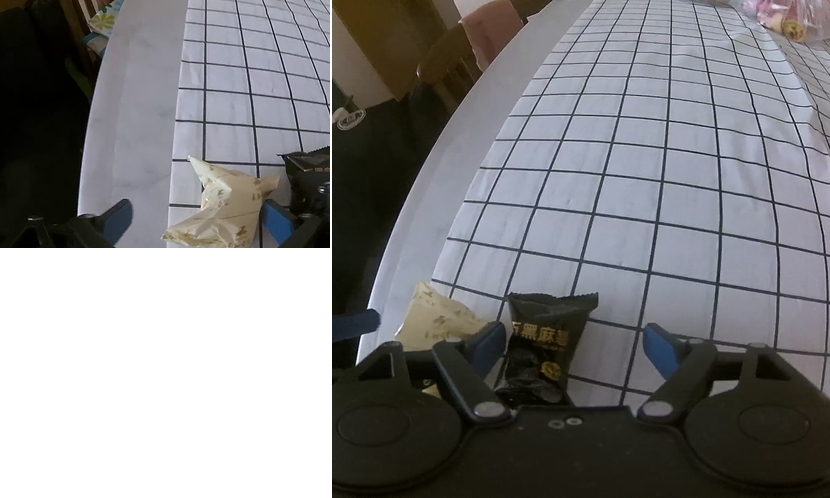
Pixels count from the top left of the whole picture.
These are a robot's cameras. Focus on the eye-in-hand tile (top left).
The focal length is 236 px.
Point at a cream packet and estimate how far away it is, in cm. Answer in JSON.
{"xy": [225, 219], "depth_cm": 13.7}
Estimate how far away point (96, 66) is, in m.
0.650
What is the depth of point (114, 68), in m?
0.239
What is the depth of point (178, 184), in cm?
18.9
